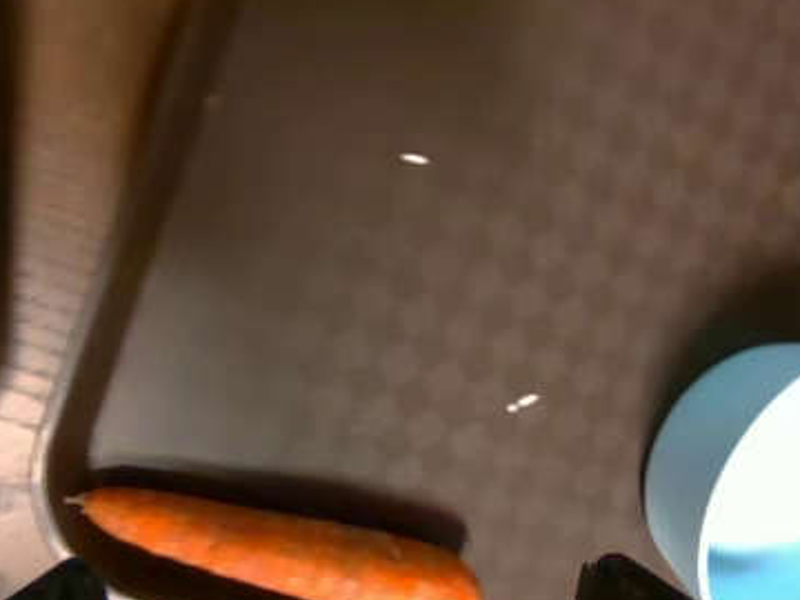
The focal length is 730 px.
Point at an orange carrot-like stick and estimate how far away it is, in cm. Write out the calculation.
Position in the image: (356, 570)
Edges: (269, 587), (288, 516)
Size in pixels = sqrt((288 - 269)**2 + (587 - 516)**2) = 73 px
Actual size ~ 2.2 cm
Depth = focal length * actual size / size in pixels = 730 * 2.2 / 73 = 22.0 cm
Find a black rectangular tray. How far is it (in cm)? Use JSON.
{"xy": [547, 167], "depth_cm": 23.4}
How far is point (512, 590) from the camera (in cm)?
27.0
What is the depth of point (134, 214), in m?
0.203
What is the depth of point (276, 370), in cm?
22.6
